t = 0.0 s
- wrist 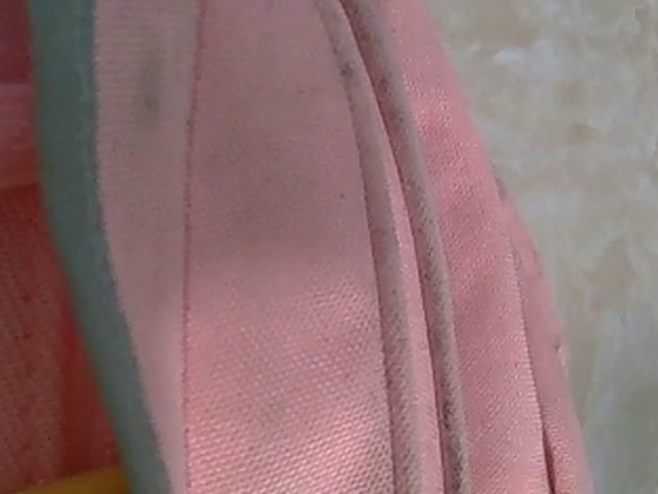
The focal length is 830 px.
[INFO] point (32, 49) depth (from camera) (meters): 0.083
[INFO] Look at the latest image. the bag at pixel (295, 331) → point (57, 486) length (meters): 0.034
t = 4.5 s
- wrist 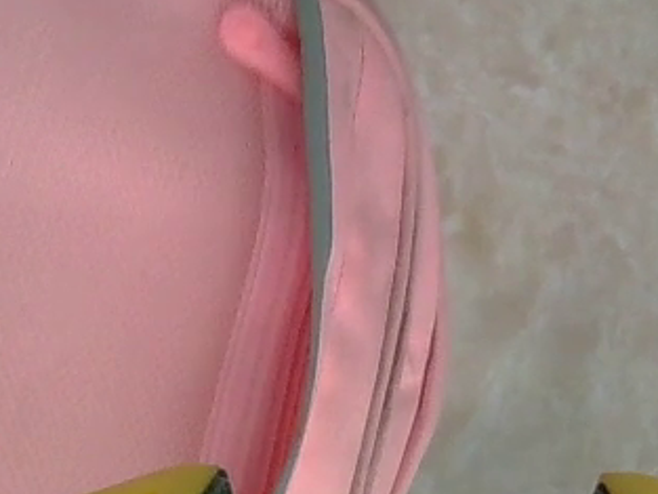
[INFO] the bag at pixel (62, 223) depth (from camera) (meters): 0.212
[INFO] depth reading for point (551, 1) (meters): 0.486
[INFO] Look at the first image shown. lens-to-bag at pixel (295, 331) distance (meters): 0.109
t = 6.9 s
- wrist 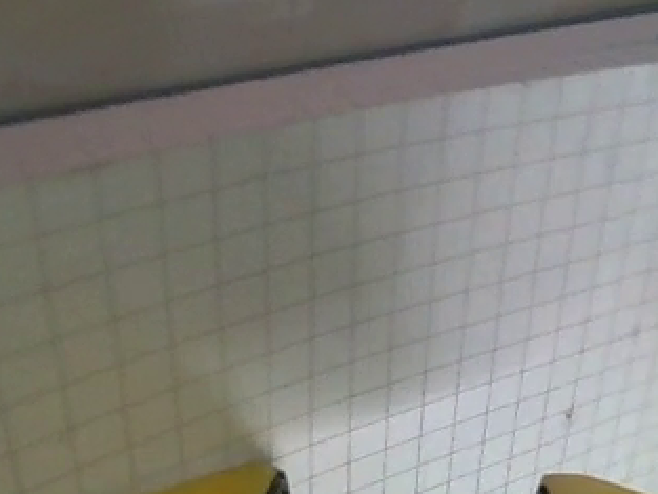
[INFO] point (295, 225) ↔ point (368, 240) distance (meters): 0.011
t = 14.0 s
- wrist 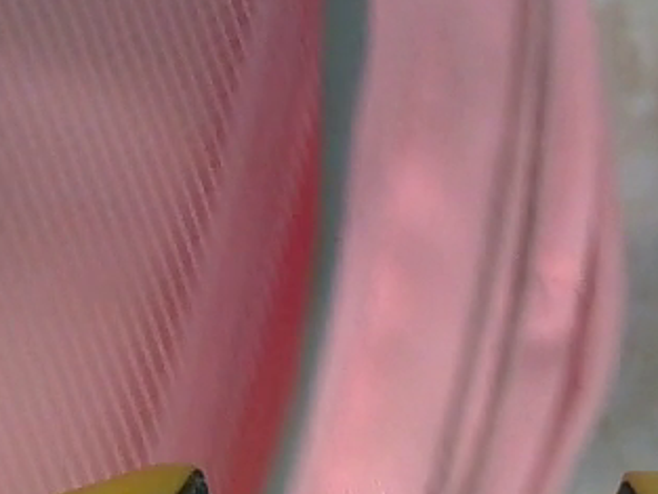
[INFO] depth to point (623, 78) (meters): 0.327
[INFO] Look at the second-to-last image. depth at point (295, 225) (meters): 0.095
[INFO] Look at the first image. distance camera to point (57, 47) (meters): 0.082
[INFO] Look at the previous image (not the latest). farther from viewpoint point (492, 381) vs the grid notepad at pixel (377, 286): point (492, 381)
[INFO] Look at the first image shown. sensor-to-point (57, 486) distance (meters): 0.088
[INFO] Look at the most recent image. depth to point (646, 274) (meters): 0.347
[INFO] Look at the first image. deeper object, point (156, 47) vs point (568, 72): point (568, 72)
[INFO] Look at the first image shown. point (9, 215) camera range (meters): 0.092
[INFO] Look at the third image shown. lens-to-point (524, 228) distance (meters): 0.116
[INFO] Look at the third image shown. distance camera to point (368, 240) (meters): 0.102
